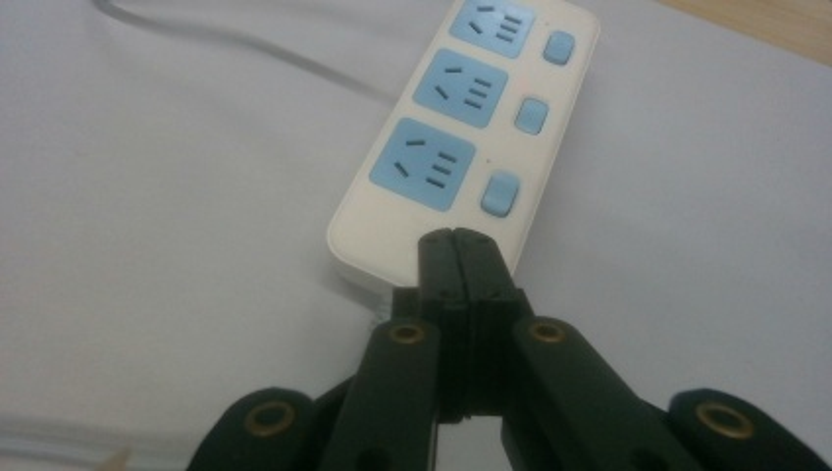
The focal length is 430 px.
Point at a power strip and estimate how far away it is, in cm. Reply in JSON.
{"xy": [454, 171], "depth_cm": 17.0}
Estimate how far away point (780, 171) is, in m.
0.219
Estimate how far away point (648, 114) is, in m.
0.226
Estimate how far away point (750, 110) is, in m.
0.232
